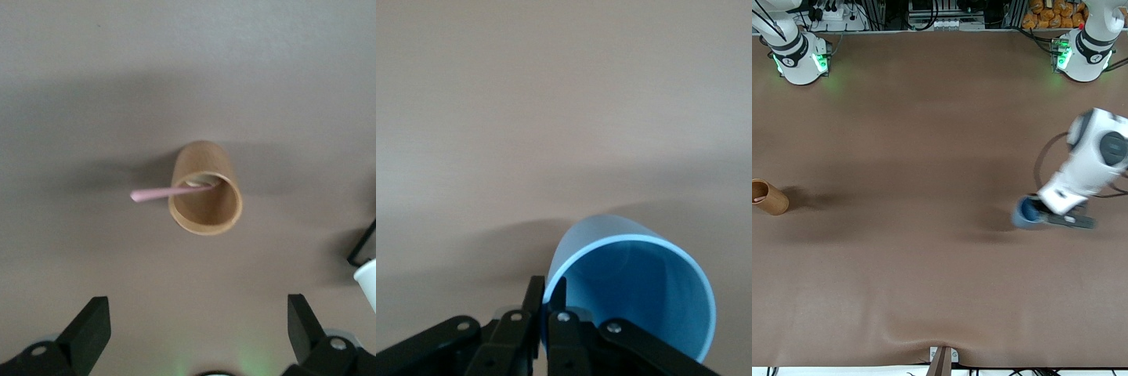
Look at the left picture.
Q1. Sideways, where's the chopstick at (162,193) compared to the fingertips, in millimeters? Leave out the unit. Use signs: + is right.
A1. -42

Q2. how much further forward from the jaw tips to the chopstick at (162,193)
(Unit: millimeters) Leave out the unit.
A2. 129

